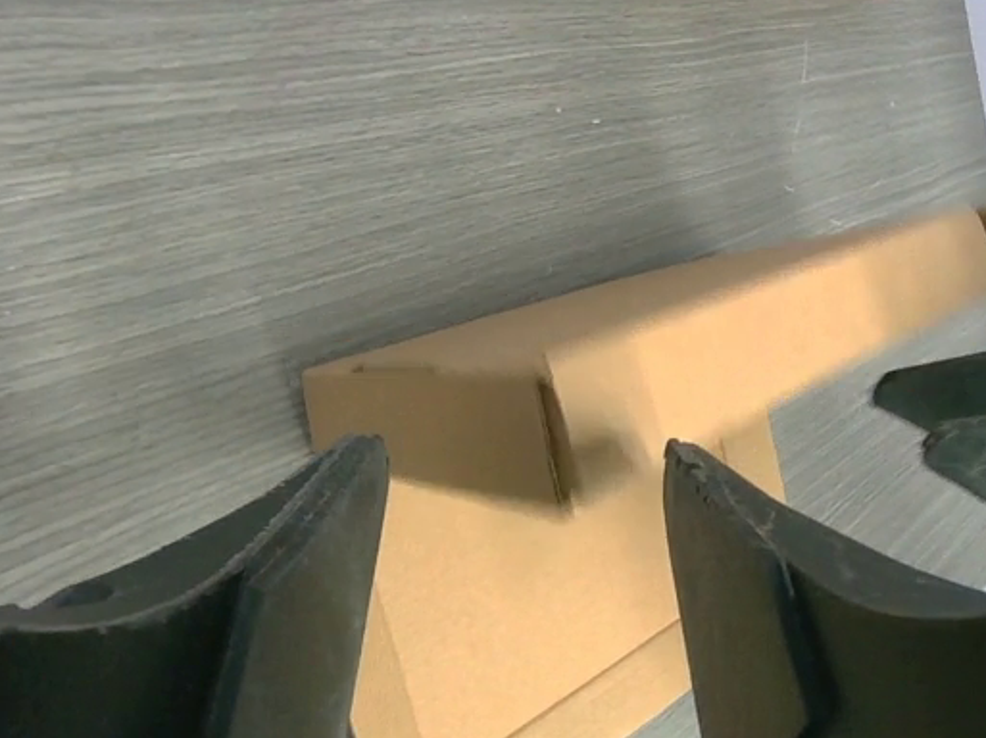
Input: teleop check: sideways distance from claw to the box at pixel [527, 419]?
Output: Right by 1 mm.
